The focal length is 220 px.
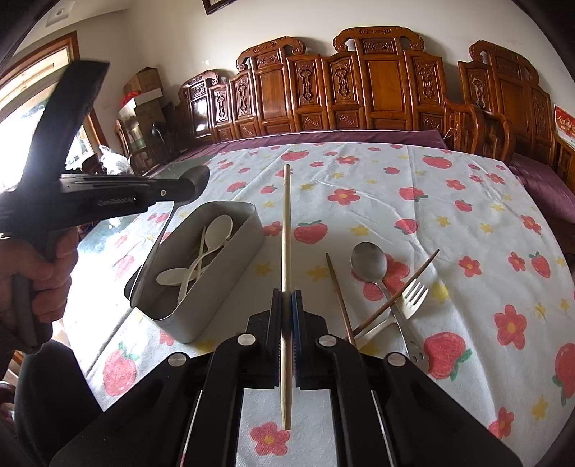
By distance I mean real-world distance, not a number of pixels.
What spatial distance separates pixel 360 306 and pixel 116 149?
235.5 cm

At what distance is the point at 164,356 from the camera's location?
209 millimetres

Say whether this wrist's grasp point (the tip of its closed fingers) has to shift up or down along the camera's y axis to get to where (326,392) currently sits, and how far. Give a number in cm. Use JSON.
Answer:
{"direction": "down", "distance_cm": 9.3}

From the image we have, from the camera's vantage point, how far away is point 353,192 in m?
0.380

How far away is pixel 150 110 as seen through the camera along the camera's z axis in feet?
4.799

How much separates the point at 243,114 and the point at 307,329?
5.279ft

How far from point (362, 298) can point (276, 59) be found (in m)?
1.473

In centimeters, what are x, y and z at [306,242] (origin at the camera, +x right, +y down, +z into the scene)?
(2.8, 0.0, 30.6)

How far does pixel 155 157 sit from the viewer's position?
1.559 metres

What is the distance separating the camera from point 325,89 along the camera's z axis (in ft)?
3.411

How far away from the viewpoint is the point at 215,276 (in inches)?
9.38

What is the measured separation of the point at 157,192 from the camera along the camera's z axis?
140mm

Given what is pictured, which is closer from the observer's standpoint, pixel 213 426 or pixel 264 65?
pixel 213 426

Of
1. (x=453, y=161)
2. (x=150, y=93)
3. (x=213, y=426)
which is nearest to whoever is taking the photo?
(x=213, y=426)

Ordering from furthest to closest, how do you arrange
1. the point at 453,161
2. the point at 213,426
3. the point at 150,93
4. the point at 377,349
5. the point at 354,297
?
the point at 150,93 → the point at 453,161 → the point at 354,297 → the point at 377,349 → the point at 213,426

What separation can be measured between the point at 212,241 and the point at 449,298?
33.1 cm

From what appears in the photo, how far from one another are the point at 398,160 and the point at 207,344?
521 millimetres

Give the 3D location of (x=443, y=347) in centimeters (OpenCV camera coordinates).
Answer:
(14.8, 9.9, 15.2)

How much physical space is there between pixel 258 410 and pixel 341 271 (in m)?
0.176

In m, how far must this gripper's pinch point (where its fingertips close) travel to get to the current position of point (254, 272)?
0.162

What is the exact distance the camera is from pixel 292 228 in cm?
33.7

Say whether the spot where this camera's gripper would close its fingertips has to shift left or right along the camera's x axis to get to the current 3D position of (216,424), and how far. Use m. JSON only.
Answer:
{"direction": "left", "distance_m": 0.019}

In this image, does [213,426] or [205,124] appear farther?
[205,124]

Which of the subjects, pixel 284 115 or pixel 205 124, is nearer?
pixel 284 115

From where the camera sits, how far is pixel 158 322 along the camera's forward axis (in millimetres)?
187

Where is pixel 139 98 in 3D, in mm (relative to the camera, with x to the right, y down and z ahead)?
(-1293, -1268, 1309)

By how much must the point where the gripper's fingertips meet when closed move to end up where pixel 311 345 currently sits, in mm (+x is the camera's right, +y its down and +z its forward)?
(9, 4, -49)
